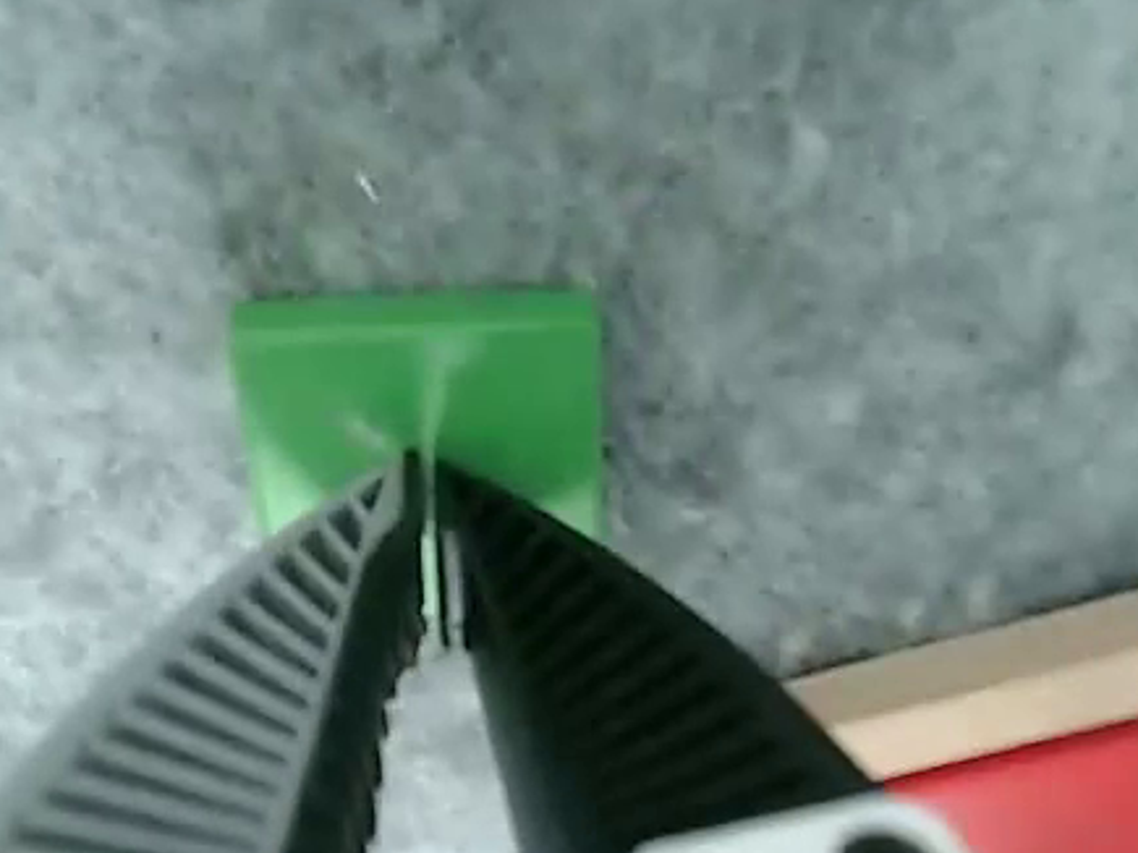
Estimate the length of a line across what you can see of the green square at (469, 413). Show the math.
Actual size ≈ 3.4 cm
Endpoints: (241, 413), (600, 413)
Size in pixels = 600 − 241 = 359 px
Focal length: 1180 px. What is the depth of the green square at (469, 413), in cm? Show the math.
Distance = focal length × actual size ÷ size in pixels = 1180 × 3.4 ÷ 359 = 11.2 cm
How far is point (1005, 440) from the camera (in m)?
0.115
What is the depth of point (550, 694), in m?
0.091
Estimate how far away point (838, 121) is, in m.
0.101
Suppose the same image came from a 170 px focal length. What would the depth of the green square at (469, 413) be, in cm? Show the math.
Distance = focal length × actual size ÷ size in pixels = 170 × 3.4 ÷ 359 = 1.6 cm
